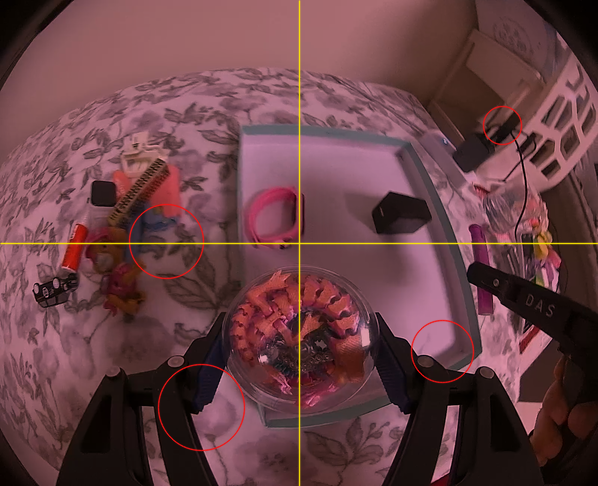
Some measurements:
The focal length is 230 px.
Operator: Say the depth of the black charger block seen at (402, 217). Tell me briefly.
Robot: I'd estimate 0.20 m.
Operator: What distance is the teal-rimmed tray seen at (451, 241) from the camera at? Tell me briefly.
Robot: 0.23 m.
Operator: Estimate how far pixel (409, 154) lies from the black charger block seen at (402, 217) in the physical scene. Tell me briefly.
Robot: Best guess: 0.15 m.
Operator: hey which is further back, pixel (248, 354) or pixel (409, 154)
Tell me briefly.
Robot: Pixel (409, 154) is more distant.
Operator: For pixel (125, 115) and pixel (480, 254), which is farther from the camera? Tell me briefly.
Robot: That's pixel (125, 115).
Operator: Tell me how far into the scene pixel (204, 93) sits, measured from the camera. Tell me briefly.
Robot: Looks like 0.29 m.
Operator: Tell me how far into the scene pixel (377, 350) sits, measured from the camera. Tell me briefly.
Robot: About 0.09 m.
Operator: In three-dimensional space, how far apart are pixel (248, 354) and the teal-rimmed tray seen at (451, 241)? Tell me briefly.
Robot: They're about 0.25 m apart.
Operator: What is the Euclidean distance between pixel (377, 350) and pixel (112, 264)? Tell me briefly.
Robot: My estimate is 0.20 m.
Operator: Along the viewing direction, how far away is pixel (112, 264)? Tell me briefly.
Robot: It's 0.14 m away.
